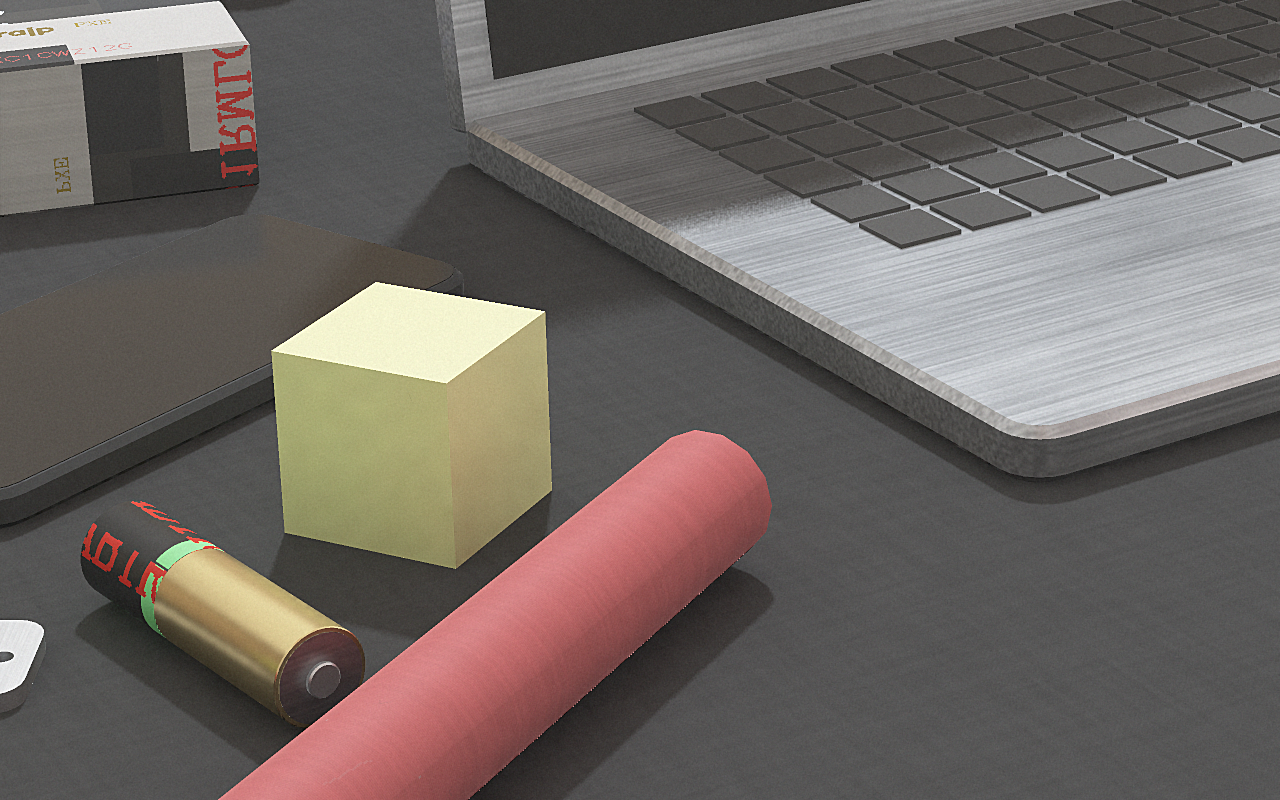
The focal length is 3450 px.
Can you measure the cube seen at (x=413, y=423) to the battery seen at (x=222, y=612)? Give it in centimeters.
5.9 centimeters

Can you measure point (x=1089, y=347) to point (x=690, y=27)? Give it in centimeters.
19.8 centimeters

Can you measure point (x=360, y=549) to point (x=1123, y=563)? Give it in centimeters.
14.1 centimeters

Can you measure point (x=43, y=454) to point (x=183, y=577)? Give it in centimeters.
8.0 centimeters

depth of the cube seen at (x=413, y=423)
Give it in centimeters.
62.4 centimeters

